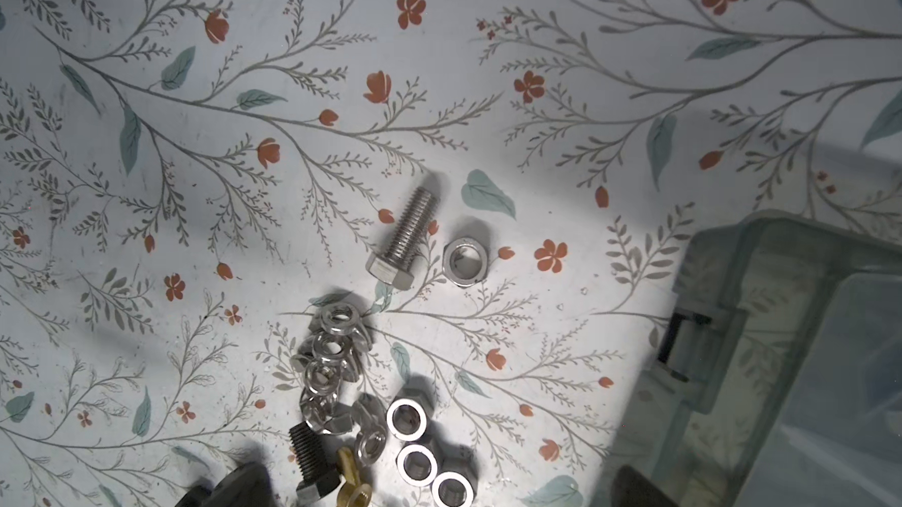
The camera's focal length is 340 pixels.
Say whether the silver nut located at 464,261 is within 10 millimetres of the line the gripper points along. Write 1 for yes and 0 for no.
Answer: 0
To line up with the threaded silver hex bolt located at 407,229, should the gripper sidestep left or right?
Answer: Left.
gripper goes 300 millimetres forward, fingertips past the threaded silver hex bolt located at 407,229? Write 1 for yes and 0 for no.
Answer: 1
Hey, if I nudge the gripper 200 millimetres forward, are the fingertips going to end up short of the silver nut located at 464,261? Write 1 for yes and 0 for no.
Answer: 0
